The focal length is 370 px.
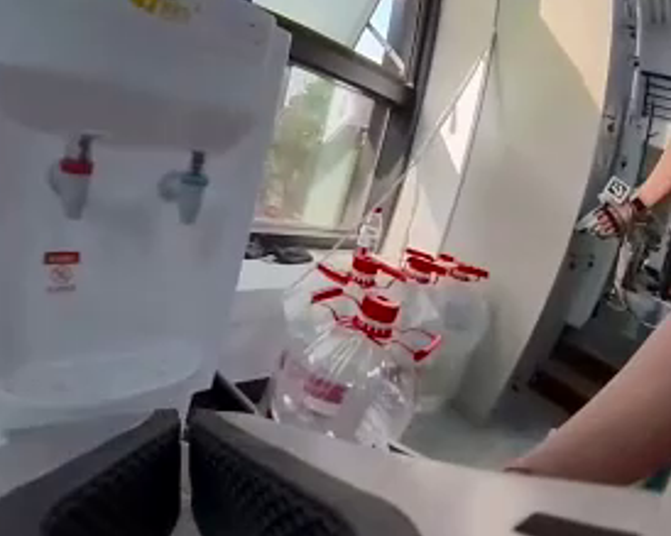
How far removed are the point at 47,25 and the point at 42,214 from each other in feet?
0.496

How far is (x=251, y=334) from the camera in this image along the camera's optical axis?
89.4cm

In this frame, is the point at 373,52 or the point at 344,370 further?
the point at 373,52

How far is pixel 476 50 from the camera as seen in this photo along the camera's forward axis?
53.70 inches

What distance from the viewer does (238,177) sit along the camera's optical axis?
0.370 meters

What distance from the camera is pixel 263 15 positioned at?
30.6cm

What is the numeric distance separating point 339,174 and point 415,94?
46.5 cm

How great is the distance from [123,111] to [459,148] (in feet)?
4.649

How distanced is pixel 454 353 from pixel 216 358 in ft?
3.378

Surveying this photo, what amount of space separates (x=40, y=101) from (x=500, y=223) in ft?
4.723

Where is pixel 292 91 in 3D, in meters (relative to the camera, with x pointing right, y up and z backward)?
(-0.117, 0.603, -1.204)

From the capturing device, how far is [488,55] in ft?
4.393

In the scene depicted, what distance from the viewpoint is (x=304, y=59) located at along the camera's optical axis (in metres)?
1.095

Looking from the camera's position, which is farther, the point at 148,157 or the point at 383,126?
the point at 383,126

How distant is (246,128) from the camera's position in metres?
0.347

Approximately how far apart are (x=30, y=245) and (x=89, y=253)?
0.057 meters

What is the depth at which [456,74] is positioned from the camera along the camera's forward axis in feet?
4.687

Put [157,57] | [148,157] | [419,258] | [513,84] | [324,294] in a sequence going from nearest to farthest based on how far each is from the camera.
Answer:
[157,57] → [148,157] → [324,294] → [419,258] → [513,84]

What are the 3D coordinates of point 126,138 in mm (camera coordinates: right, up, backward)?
(-165, 108, -256)

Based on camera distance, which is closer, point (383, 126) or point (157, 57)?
point (157, 57)

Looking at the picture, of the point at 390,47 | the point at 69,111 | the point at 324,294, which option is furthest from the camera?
the point at 390,47

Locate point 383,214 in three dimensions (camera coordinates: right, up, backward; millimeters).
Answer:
(215, 235, -1712)

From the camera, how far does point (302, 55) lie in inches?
42.37
